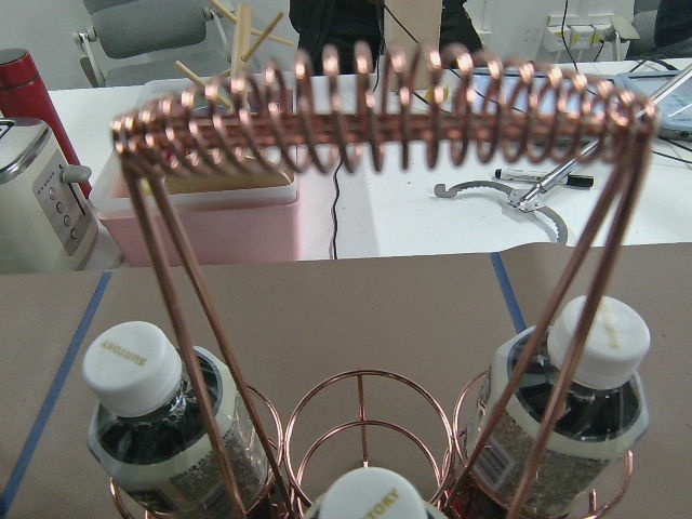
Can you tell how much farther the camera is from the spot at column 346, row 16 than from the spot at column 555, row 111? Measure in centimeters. roughly 112.7 centimetres
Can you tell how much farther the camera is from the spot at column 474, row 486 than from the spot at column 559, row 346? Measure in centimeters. roughly 6.7 centimetres
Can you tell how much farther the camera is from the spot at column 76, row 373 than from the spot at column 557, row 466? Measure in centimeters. roughly 23.6 centimetres
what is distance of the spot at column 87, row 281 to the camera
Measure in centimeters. roughly 51.0 centimetres
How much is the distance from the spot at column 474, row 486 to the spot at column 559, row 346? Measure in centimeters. roughly 10.6 centimetres
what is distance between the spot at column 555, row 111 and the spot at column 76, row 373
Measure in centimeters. roughly 45.8 centimetres
